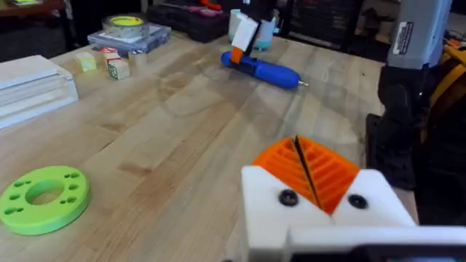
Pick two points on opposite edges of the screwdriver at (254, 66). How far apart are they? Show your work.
Actual span ≈ 22.4 cm
Edges: (222, 54), (306, 85)
Span in pixels = sqrt((306 - 222)^2 + (85 - 54)^2) = 90 px
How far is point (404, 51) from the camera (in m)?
0.391
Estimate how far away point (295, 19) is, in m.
1.830
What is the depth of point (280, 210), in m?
0.109
